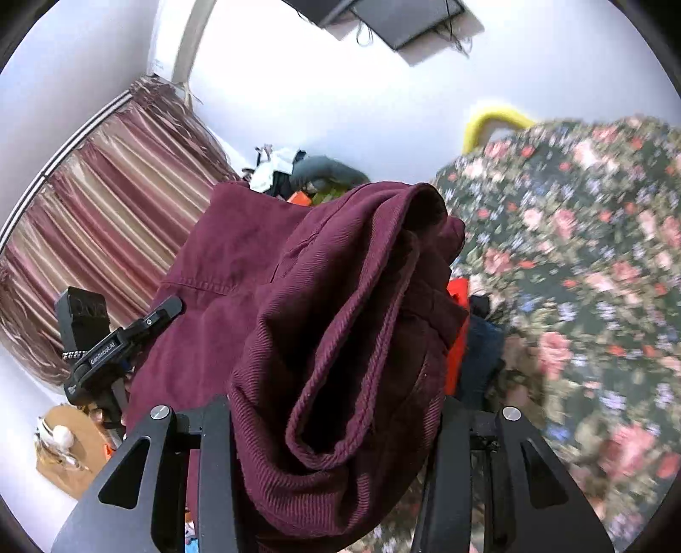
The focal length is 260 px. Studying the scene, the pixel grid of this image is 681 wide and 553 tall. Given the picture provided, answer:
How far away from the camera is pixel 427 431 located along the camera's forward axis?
6.7 cm

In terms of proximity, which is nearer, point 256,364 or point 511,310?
point 256,364

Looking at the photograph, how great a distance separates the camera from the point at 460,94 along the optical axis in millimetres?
821

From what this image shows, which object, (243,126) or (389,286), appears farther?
(243,126)

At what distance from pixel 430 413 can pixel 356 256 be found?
59 mm

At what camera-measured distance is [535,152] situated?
0.331 meters

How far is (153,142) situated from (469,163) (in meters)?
1.994

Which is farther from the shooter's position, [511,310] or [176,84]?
[176,84]

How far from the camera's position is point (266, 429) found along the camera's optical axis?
0.065 m

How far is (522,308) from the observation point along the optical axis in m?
0.257

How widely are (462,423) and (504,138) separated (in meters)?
0.563

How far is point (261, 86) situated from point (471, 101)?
3.880 ft

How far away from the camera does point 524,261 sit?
306mm

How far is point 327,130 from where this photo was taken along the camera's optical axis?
134.1 centimetres

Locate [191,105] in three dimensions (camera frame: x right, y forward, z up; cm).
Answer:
(-113.1, 152.7, 141.8)

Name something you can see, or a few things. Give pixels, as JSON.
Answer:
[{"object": "floral bedspread", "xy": [575, 277]}]

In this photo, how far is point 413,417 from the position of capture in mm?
73

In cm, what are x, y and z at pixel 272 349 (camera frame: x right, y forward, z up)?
(-1.8, 7.7, -2.1)
